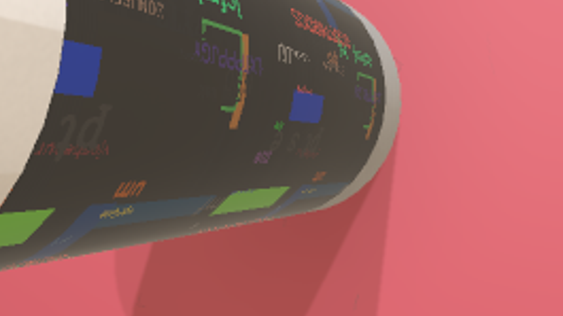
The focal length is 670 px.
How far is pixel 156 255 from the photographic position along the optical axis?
8.92 inches

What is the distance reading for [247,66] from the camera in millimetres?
110

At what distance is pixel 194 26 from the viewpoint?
97 millimetres

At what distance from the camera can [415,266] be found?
0.188 m

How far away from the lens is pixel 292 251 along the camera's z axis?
0.205m
